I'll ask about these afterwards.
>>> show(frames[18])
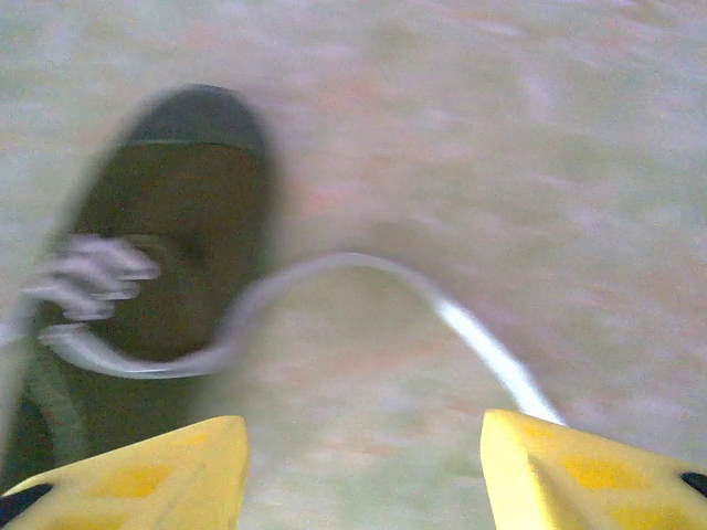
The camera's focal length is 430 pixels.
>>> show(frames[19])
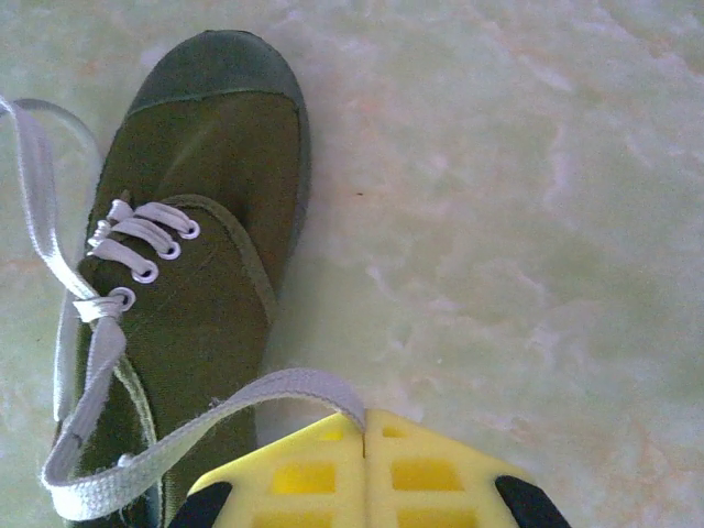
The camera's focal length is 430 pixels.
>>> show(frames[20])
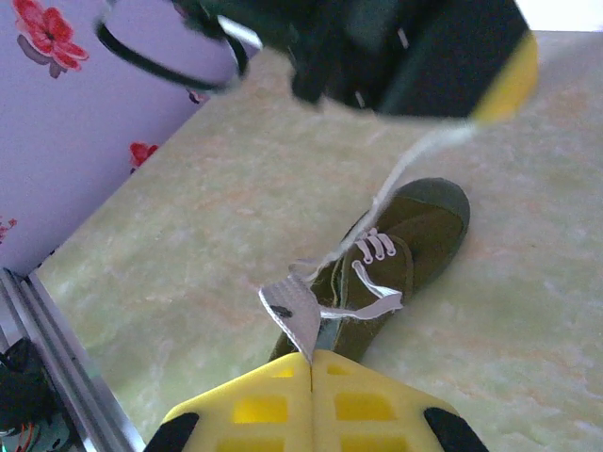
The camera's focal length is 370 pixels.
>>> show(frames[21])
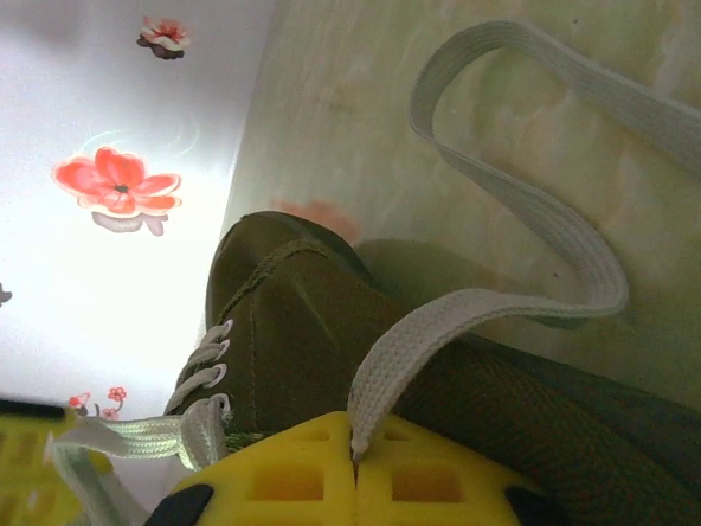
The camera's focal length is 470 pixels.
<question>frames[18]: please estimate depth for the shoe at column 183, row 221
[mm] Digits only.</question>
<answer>193</answer>
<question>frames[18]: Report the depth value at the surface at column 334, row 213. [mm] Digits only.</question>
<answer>235</answer>
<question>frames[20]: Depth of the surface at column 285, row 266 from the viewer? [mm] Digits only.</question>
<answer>434</answer>
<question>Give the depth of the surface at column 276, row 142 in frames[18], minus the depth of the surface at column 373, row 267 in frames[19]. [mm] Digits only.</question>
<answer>45</answer>
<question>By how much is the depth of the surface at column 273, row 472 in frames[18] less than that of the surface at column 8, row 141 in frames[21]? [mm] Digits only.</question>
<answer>239</answer>
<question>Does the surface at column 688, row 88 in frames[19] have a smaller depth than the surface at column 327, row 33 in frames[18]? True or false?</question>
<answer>true</answer>
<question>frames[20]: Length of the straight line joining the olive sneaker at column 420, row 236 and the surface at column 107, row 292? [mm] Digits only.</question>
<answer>436</answer>
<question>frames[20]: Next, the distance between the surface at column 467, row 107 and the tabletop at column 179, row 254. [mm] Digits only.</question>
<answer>447</answer>
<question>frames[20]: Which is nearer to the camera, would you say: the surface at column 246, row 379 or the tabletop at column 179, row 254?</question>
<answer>surface at column 246, row 379</answer>
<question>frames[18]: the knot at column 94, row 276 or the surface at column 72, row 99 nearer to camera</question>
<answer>knot at column 94, row 276</answer>
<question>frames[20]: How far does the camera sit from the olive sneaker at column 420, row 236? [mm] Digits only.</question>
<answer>341</answer>
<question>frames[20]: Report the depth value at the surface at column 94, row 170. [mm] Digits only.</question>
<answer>707</answer>
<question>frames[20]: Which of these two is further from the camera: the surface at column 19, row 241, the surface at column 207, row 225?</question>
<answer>surface at column 19, row 241</answer>
